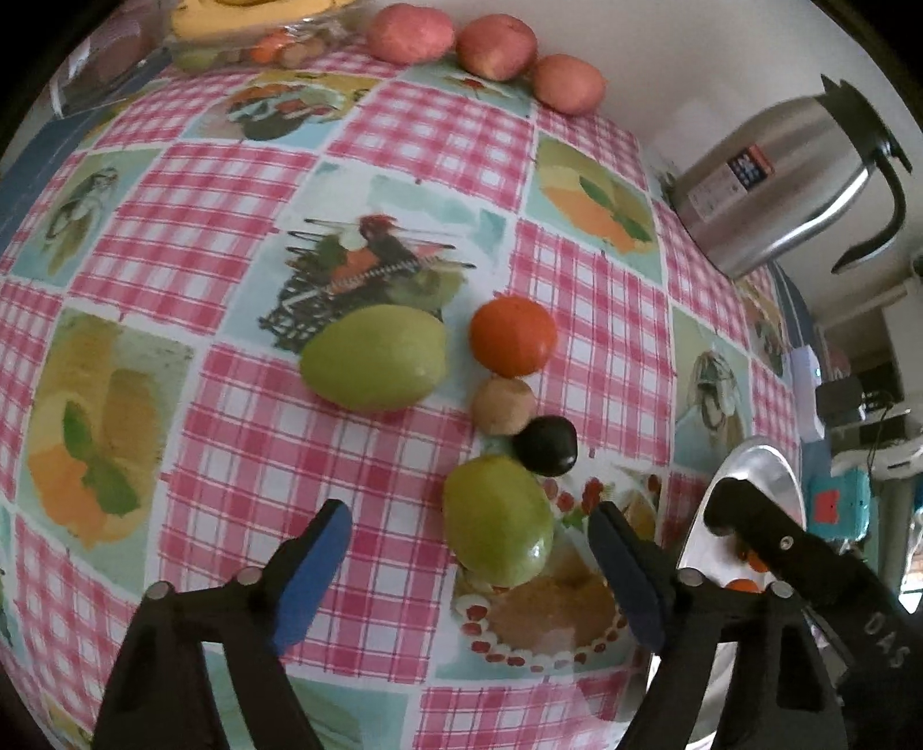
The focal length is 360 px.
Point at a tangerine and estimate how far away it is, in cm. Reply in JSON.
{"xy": [511, 334], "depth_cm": 13.5}
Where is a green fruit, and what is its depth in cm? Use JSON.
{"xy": [495, 506], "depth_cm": 11.2}
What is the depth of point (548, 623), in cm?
14.3
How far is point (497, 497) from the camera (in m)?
0.113
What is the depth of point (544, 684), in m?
0.134
